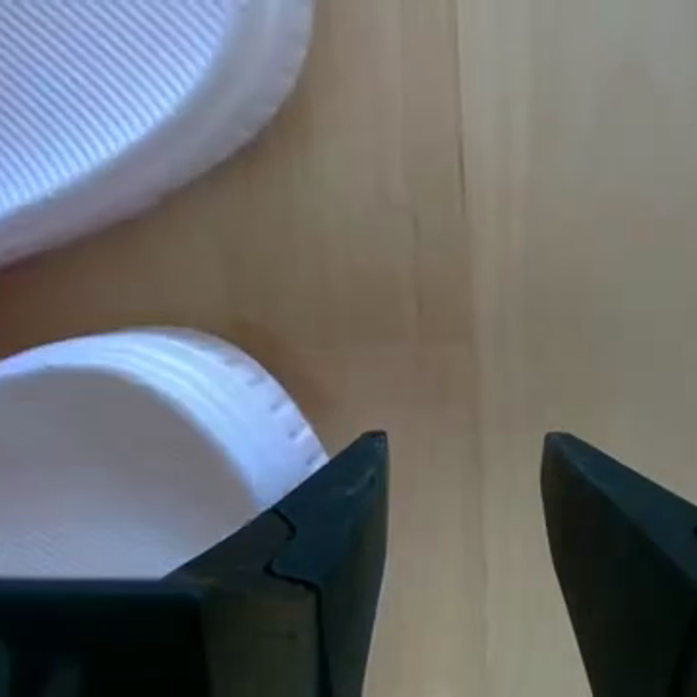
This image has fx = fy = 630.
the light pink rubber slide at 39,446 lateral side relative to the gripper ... left
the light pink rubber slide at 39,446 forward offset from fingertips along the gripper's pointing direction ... 1.1 cm
